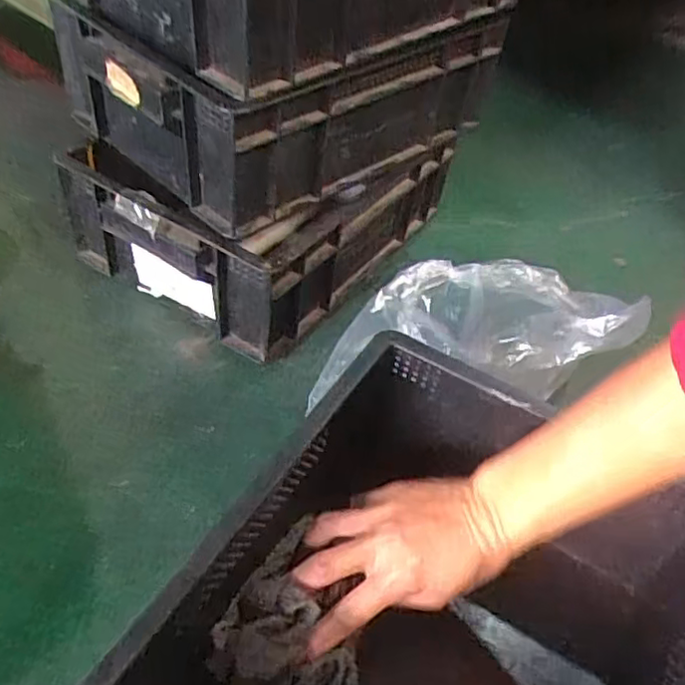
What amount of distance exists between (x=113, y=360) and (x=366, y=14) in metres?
0.345

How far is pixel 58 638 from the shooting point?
1.322ft

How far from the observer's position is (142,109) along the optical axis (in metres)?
0.483

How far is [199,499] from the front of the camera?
479 mm

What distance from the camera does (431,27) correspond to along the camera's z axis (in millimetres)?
540

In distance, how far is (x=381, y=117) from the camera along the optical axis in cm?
56.4

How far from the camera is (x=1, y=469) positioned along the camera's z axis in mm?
481

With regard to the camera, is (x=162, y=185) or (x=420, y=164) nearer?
(x=162, y=185)

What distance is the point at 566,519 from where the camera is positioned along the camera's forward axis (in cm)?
36.5

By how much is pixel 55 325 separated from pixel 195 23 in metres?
0.291

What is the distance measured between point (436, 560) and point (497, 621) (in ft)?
0.313

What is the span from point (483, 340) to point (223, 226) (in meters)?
0.242

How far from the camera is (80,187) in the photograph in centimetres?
59.1

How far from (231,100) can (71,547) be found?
317 mm

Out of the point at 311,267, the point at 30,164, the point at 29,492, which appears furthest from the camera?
the point at 30,164

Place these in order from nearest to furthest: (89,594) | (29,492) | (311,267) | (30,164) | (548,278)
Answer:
(89,594)
(29,492)
(311,267)
(548,278)
(30,164)

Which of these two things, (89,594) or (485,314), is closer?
(89,594)

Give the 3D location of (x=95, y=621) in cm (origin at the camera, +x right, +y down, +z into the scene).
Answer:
(-15.4, 17.4, 40.9)

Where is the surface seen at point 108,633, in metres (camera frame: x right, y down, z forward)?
(-0.144, 0.178, 0.404)

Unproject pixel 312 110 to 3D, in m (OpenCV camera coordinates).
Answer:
(-0.022, -0.170, 0.481)

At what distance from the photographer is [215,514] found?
0.470m

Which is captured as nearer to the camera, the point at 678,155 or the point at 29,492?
the point at 29,492

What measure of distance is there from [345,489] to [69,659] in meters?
0.250
